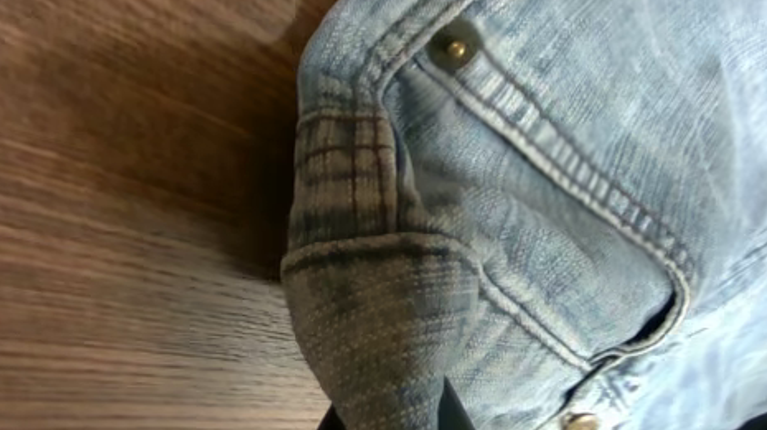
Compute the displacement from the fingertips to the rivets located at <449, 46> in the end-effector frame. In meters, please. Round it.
0.01m right, 0.06m up, 0.03m forward.
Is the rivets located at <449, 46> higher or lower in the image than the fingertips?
Higher.
